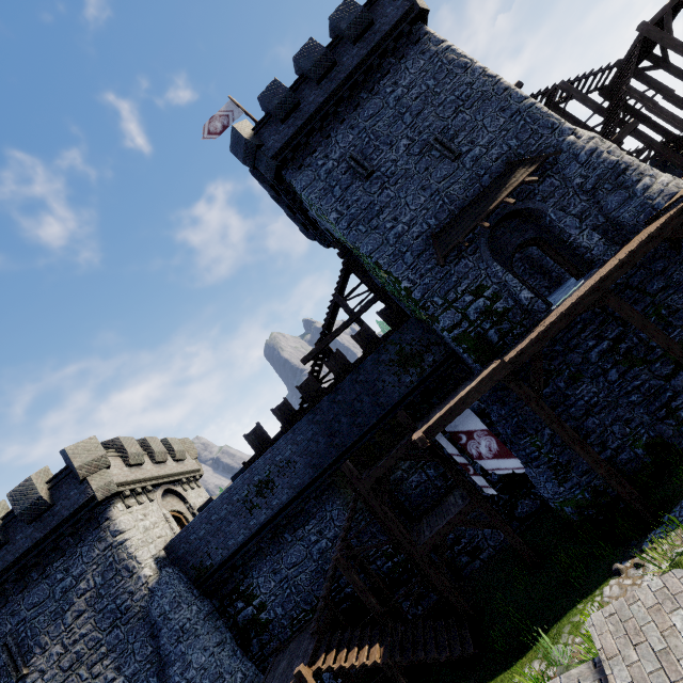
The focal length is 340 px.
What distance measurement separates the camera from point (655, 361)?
1203 cm

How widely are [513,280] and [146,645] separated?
2252 cm

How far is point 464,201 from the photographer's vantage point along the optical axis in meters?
15.1

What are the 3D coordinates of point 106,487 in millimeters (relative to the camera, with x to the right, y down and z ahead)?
(-11649, 7212, 16906)

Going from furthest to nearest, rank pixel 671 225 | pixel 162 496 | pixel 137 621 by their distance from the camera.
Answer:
pixel 162 496 > pixel 137 621 > pixel 671 225

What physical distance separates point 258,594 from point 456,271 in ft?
59.5

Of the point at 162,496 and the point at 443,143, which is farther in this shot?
the point at 162,496

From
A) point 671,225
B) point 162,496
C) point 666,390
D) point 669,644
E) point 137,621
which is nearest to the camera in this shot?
point 669,644

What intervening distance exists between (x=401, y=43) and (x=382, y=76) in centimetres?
182

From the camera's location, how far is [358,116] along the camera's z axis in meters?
16.8

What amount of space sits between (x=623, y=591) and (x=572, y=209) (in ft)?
42.9

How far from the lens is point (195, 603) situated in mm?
16062

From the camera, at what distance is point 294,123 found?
17.1m

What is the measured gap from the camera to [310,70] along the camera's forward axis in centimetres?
1664

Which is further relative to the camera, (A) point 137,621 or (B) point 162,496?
(B) point 162,496

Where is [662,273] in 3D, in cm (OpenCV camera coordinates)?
(1189, -251, 1266)

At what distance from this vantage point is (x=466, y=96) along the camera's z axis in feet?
51.0

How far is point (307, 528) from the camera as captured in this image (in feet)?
55.7

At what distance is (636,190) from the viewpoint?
43.2 feet

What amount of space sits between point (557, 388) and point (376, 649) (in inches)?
438

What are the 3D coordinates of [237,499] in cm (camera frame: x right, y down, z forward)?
(-529, 806, 1736)

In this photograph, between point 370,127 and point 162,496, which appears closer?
point 370,127

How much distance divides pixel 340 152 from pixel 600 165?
11106mm
